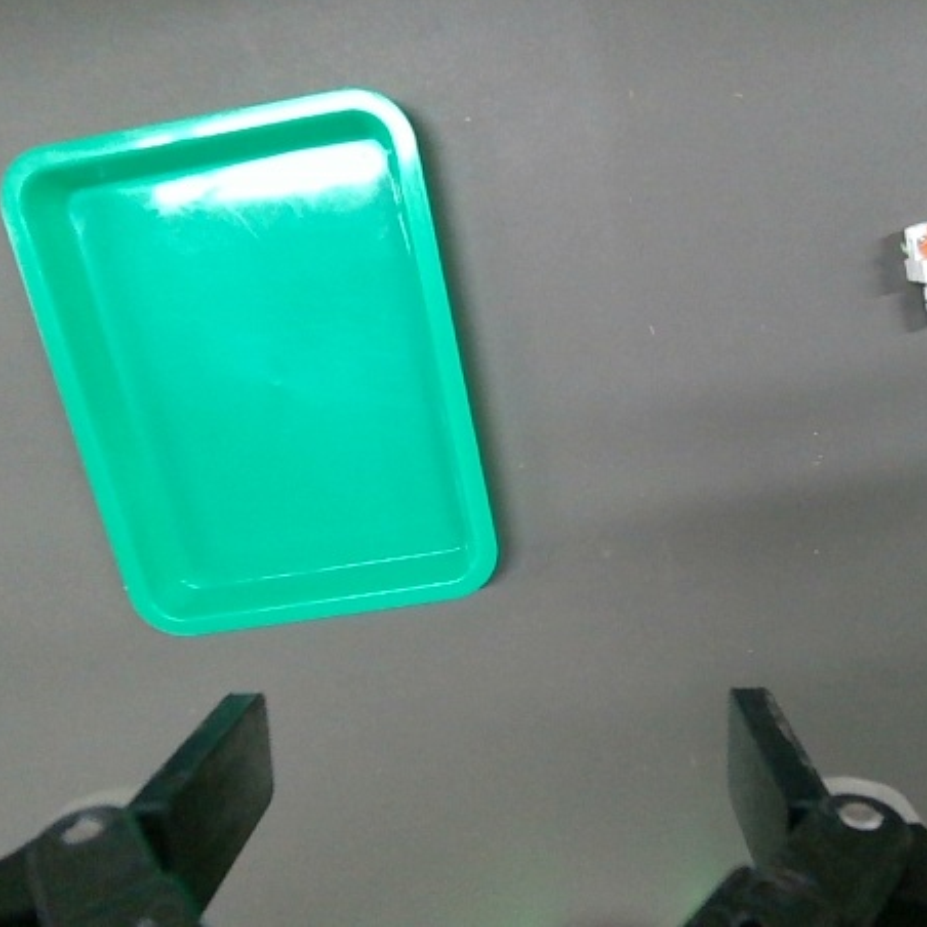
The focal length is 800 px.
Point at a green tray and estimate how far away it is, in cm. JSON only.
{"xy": [232, 269], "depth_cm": 52.1}
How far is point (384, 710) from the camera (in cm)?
60.6
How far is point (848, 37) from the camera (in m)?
0.47
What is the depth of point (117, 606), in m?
0.59
